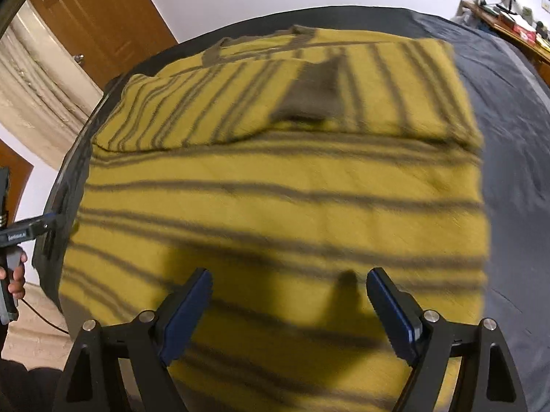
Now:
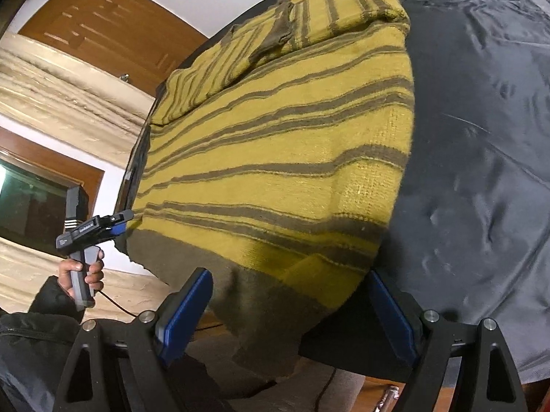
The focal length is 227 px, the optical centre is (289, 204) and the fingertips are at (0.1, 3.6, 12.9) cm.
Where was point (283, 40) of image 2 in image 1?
[333, 114]
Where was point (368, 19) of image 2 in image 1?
[449, 139]
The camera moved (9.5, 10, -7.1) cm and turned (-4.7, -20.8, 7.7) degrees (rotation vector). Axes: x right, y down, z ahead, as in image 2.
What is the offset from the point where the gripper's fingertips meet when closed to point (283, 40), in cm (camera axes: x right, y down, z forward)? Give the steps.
Same point in image 1: (333, 114)
Lens distortion: large, but it has little effect on this depth
Corrected for the turn = (333, 114) rotated by (4.7, 20.8, -7.7) degrees = (416, 64)
Shift in x = 416 - 283 = 133 px
Pixels from centre = 416 - 289 = 127 px
Depth = (focal length · move right - pixels from centre · move ahead) / shift = (227 · 9.5 - 127 · (-7.1)) / 133 = (2156.5 - (-901.7)) / 133 = 3058.2 / 133 = 23.0 cm
Right of the camera ≈ -0.8 cm
Down from the camera ≈ -20.6 cm
Offset = (right, down, depth) - fingertips = (-0.8, -20.6, 23.0) - (0.1, 3.6, 12.9) = (-0.9, -24.2, 10.1) cm
Between the fingers? no
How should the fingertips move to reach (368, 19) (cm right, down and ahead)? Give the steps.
Same point in image 1: (449, 139)
Lens distortion: too large to triangulate
Depth by eye ≈ 16.0 cm
Right of the camera ≈ 8.0 cm
Down from the camera ≈ -18.6 cm
Offset = (right, down, depth) - fingertips = (8.0, -18.6, 16.0) - (0.1, 3.6, 12.9) = (7.9, -22.2, 3.1) cm
Between the fingers? no
